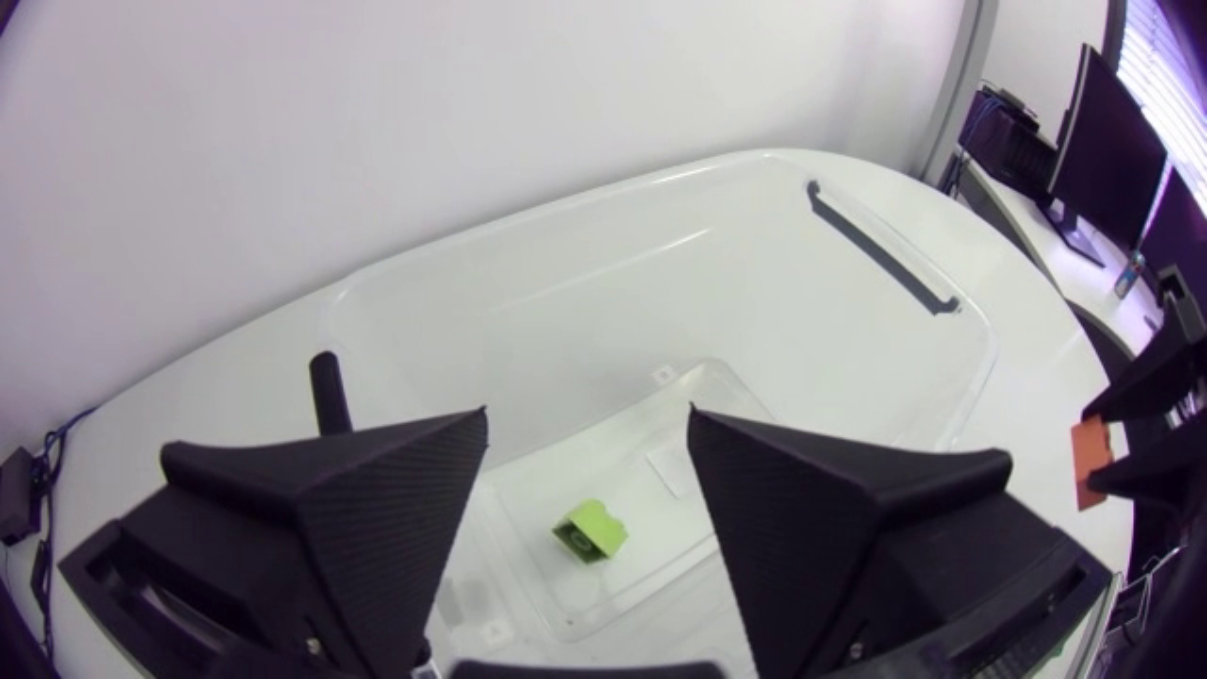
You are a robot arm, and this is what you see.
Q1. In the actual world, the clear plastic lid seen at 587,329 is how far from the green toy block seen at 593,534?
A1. ~18.4 cm.

